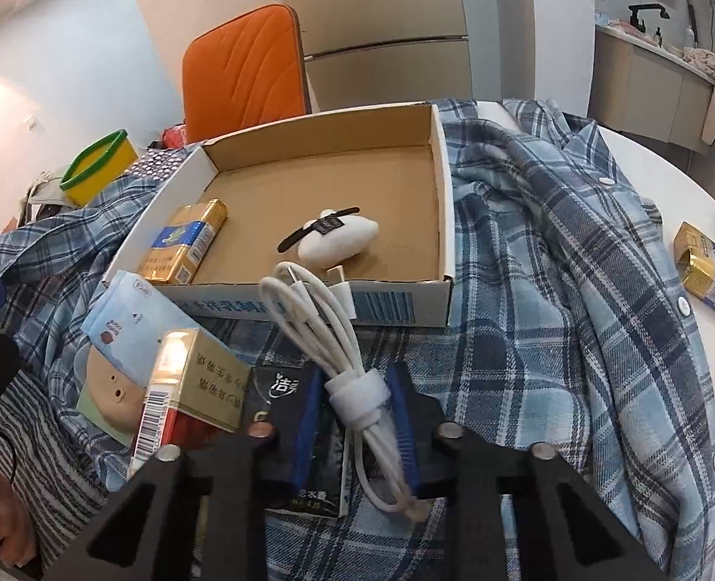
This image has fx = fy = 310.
depth difference (the shallow cardboard box at 444,191 farther than the dark packet at 327,477) = 0.052 metres
additional distance the blue plaid shirt at 558,251 beyond the red-gold carton at 192,394 = 0.045 metres
sensor-to-spot at 399,313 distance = 0.144 metres
foreground pick, the spot at 310,547 vs the spot at 163,247 = the spot at 310,547
camera proximity the gold cigarette pack at 184,241 vs the spot at 170,141 = the gold cigarette pack at 184,241
the dark packet at 327,477 / the spot at 163,247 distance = 0.212 metres
